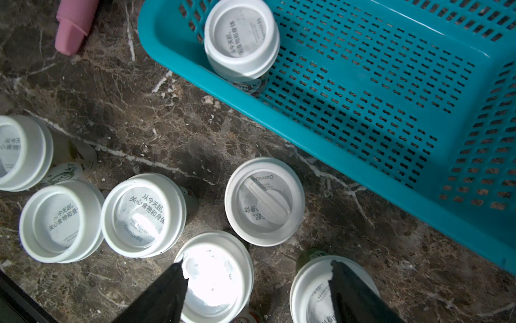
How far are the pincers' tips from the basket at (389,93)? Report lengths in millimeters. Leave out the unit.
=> 250
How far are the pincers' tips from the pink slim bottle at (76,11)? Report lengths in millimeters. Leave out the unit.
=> 370
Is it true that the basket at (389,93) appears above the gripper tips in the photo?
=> yes
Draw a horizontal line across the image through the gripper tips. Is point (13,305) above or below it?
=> below
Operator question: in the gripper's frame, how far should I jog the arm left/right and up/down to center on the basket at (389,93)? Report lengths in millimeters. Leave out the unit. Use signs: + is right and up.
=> [165, 63]
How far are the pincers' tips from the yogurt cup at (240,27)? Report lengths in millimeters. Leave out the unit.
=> 192
